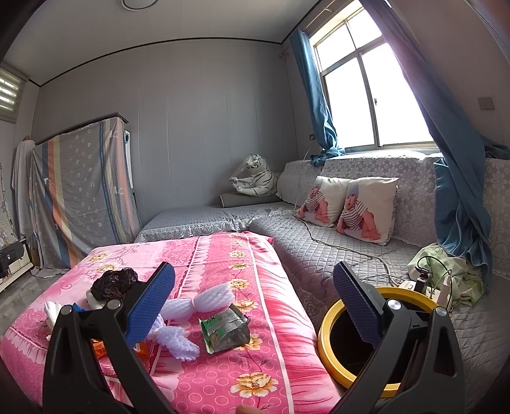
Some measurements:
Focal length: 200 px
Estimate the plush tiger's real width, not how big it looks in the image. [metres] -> about 0.51 meters
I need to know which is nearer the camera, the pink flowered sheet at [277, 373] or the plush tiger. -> the pink flowered sheet
